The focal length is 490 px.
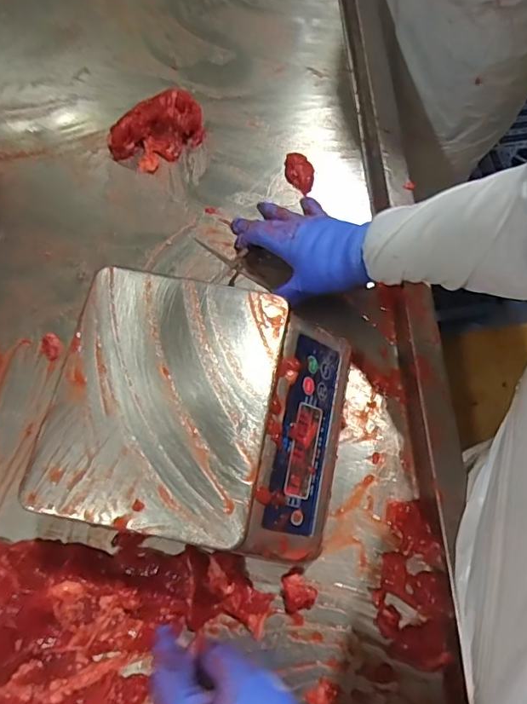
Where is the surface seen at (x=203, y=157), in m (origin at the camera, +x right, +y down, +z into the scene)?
(-0.080, -0.262, 0.648)

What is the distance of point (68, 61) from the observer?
0.732m

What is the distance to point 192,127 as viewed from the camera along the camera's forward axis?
64.8 centimetres

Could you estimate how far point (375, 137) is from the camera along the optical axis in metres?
0.624

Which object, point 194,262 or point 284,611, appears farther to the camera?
point 194,262

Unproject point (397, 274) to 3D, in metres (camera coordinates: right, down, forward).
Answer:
(0.131, -0.075, 0.467)

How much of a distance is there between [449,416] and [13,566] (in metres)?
0.456

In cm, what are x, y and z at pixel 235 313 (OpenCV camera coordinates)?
(-2.6, -3.6, 45.1)

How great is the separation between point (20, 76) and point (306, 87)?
0.429m

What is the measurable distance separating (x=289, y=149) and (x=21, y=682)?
2.152 feet

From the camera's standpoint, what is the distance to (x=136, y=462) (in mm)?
410

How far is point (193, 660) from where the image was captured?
45.5cm

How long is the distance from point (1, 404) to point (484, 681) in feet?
1.738

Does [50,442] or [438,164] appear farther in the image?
[438,164]

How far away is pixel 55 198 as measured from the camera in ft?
2.120

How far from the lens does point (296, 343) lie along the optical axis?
1.572 ft

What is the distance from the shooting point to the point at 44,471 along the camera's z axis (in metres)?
0.411

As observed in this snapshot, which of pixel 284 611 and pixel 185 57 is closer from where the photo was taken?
pixel 284 611

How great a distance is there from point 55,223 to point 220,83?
0.308 m

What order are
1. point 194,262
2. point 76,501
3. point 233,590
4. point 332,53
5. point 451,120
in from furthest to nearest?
point 451,120 → point 332,53 → point 194,262 → point 233,590 → point 76,501

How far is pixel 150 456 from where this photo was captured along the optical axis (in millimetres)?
411

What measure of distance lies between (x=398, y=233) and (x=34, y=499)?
0.388 m

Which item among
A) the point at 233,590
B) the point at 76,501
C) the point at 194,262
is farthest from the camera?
the point at 194,262
